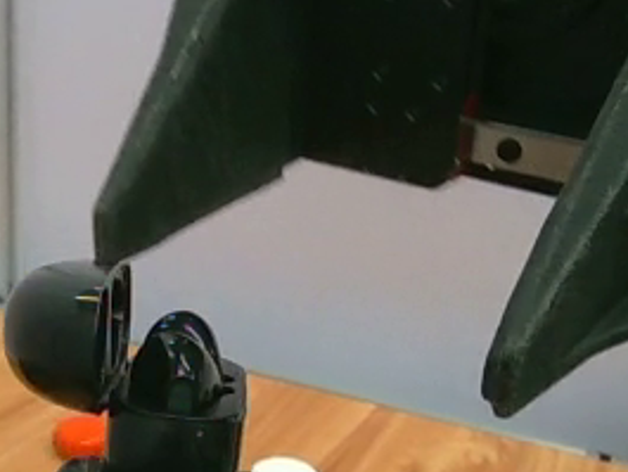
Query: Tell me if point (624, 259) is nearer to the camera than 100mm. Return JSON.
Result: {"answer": false}
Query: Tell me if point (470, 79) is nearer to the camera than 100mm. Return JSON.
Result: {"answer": false}
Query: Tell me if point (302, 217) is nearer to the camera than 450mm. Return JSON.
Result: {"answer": false}
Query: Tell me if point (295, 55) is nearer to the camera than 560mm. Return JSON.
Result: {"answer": true}
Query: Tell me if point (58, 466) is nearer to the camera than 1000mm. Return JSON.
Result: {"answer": true}
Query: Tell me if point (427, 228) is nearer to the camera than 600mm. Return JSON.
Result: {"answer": false}
